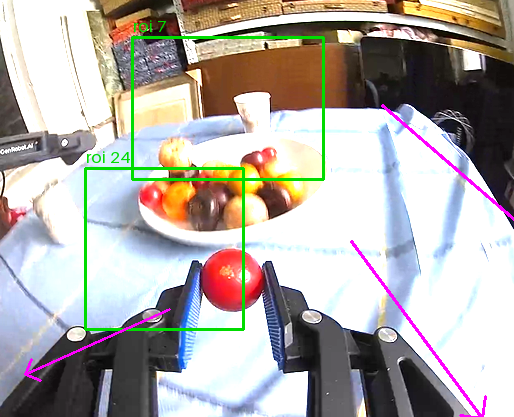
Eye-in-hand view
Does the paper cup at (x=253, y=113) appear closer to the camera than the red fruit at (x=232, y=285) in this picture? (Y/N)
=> N
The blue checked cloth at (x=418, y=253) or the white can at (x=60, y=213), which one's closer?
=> the blue checked cloth
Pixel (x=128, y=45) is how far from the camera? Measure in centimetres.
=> around 129.1 centimeters
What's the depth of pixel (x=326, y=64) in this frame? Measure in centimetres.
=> around 107.8 centimeters
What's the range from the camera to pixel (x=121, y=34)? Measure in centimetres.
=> around 125.3 centimeters
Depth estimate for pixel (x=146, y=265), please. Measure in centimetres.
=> around 26.3 centimeters
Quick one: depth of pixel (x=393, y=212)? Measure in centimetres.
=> around 27.2 centimeters
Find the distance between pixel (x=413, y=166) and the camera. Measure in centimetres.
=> around 34.2 centimeters
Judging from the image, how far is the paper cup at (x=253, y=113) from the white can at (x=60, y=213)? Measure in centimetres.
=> around 39.2 centimeters
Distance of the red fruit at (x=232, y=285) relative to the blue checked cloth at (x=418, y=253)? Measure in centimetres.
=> around 18.9 centimeters
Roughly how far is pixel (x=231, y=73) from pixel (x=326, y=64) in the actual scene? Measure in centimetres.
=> around 50.5 centimeters
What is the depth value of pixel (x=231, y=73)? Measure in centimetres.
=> around 123.2 centimeters
